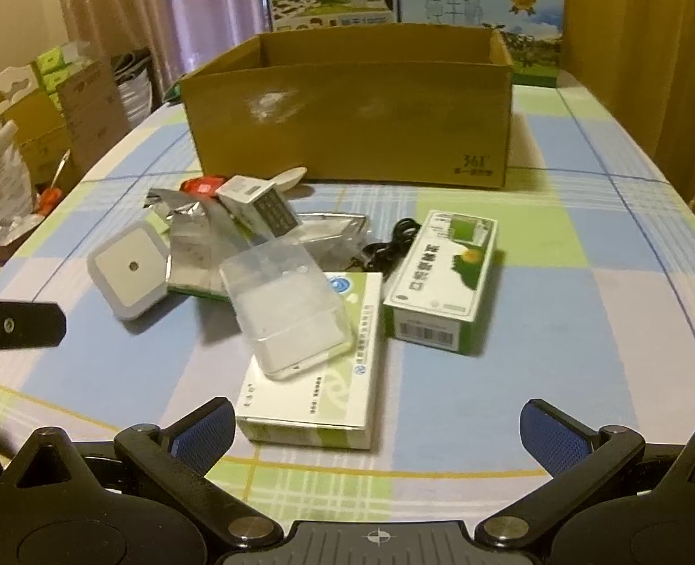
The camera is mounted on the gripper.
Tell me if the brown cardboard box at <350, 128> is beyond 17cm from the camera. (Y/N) Y.
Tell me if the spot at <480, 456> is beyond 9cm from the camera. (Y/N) Y.
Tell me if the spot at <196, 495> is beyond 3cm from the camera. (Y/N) Y.
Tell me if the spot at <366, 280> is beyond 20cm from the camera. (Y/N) Y.
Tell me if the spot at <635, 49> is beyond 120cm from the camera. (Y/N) N.
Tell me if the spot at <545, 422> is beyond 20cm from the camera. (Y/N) N.
